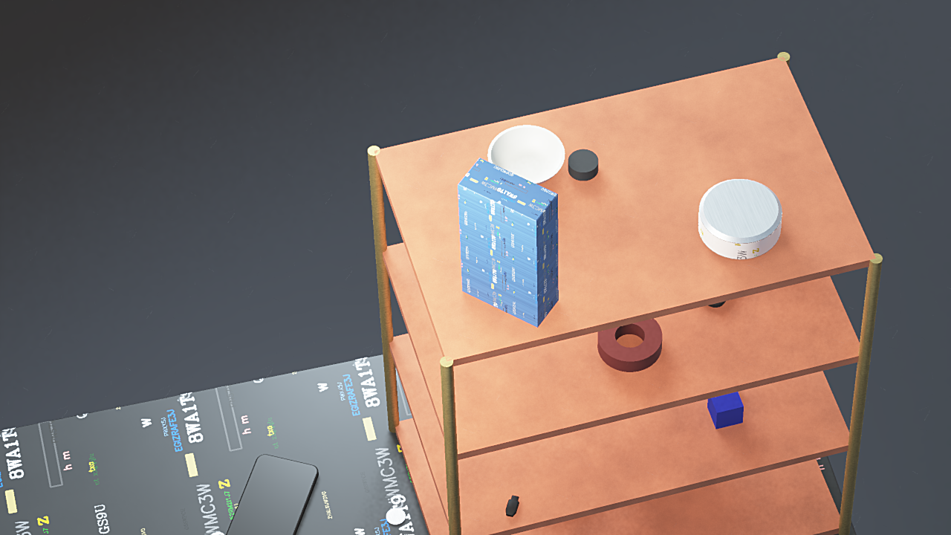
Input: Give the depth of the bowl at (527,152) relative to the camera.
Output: Approximately 11.4 feet.
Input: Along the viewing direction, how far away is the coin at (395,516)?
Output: Approximately 12.5 feet.
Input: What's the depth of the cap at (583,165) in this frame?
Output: Approximately 11.3 feet.
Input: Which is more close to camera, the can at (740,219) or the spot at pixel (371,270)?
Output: The can at (740,219).
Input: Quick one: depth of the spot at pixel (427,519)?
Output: Approximately 12.4 feet.
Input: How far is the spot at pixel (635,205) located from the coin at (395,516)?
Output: Approximately 1.9 feet.
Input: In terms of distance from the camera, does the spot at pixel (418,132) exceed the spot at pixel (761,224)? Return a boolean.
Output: True
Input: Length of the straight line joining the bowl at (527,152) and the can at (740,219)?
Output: Approximately 0.8 feet.
